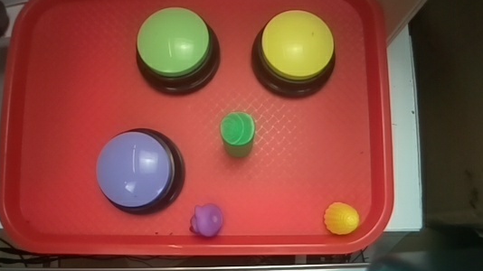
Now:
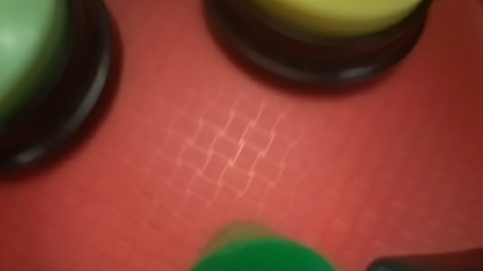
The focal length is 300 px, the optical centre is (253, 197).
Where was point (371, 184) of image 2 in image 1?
[290, 131]
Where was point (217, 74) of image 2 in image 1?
[249, 79]
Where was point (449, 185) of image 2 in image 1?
[318, 140]
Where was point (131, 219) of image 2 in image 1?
[207, 118]
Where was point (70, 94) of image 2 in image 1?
[200, 72]
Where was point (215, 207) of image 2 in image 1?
hidden
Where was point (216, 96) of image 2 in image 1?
[247, 87]
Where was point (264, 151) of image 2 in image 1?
[257, 109]
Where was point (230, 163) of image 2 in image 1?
[244, 110]
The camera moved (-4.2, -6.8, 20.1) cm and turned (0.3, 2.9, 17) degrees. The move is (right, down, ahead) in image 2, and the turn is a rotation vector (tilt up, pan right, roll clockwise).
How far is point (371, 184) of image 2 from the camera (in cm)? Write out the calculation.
In image 1: (290, 131)
Lens distortion: small
With the camera's turn undone = (290, 131) rotated by (-0.3, -2.9, -17) degrees = (254, 127)
Shift in x = 254 − 371 = -117 px
Pixels from centre = 254 − 253 = 1 px
Depth = (focal length × move right − pixels from centre × move ahead) / shift = (300 × (-4.2) − 1 × 20.1) / (-117) = (-1260 − 20.1) / (-117) = -1280.1 / (-117) = 10.9 cm
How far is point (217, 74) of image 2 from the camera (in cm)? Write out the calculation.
In image 1: (249, 79)
Lens distortion: small
With the camera's turn undone = (249, 79) rotated by (-0.3, -2.9, -17) degrees = (200, 89)
Shift in x = 200 − 217 = -17 px
Pixels from centre = 200 − 253 = -53 px
Depth = (focal length × move right − pixels from centre × move ahead) / shift = (300 × (-4.2) − (-53) × 20.1) / (-17) = (-1260 − (-1065.3)) / (-17) = -194.7 / (-17) = 11.5 cm
